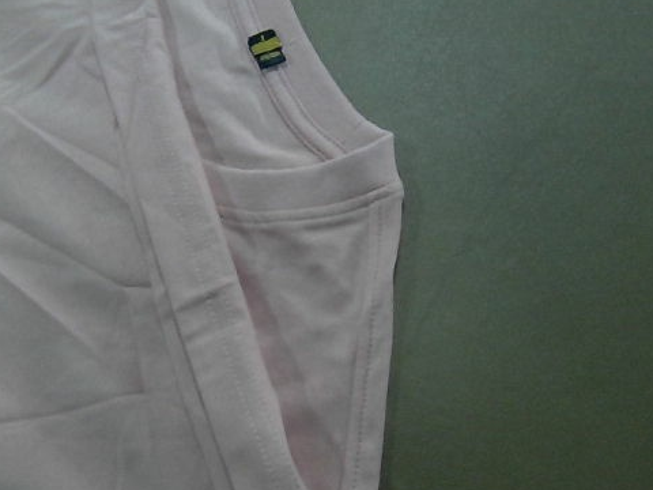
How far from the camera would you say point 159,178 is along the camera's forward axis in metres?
0.245

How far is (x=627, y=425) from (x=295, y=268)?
121 millimetres

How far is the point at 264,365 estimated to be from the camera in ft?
0.729

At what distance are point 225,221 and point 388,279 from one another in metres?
0.067

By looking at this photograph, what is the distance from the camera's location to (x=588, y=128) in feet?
0.773

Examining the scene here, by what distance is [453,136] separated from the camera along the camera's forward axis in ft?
0.790

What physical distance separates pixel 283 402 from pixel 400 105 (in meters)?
0.121

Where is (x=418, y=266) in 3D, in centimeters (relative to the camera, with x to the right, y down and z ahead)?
(3.3, 0.8, 22.7)

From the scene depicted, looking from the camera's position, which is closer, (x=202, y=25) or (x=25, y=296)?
(x=25, y=296)

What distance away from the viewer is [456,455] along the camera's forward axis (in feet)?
0.678

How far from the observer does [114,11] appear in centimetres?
27.1

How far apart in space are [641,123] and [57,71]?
234 millimetres

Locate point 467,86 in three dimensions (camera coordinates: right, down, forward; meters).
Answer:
(0.054, -0.061, 0.246)

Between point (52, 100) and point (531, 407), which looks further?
point (52, 100)

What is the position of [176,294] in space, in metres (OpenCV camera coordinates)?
(-0.056, 0.019, 0.232)

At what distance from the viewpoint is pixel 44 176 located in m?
0.254

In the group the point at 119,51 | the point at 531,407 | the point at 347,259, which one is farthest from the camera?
the point at 119,51

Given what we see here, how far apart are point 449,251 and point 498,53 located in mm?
82

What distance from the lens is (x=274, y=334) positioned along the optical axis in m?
0.226

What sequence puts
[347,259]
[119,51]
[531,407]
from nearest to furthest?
[531,407], [347,259], [119,51]

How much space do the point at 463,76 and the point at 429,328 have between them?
0.099m

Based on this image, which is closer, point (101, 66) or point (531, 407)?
point (531, 407)

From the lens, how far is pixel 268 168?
24.4cm
